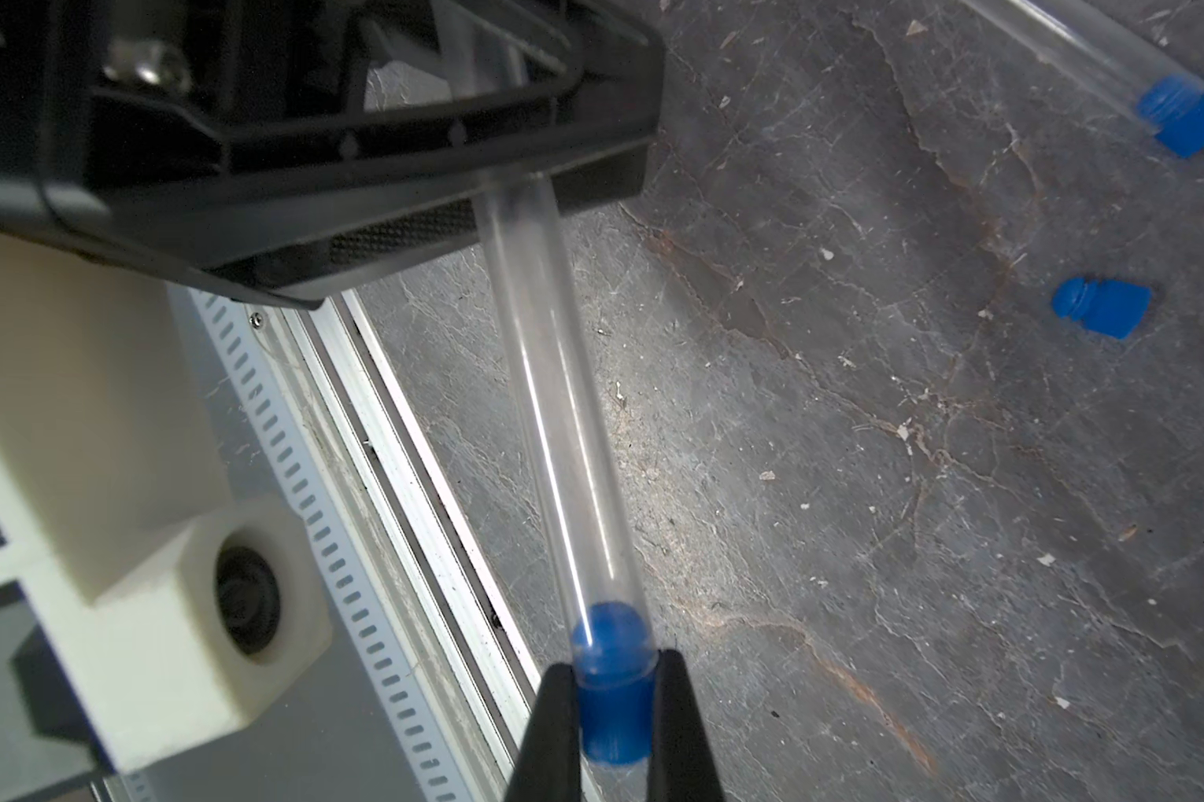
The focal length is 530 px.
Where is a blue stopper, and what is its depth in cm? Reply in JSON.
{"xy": [614, 711], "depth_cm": 8.5}
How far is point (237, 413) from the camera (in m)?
0.36
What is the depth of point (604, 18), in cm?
8.5
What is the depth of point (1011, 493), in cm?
19.7
